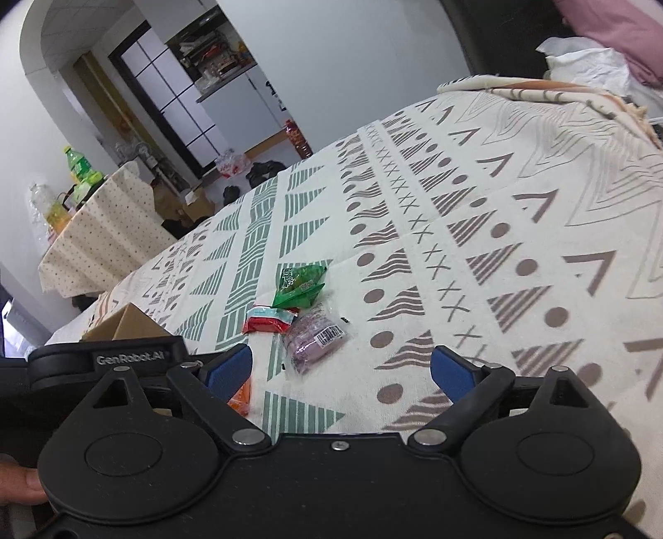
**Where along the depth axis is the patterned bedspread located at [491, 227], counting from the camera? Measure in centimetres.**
About 23.1 centimeters from the camera.

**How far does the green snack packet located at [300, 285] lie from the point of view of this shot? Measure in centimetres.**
Estimated at 27.3 centimeters.

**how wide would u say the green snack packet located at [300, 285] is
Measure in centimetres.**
The green snack packet located at [300, 285]: about 3.9 centimeters.

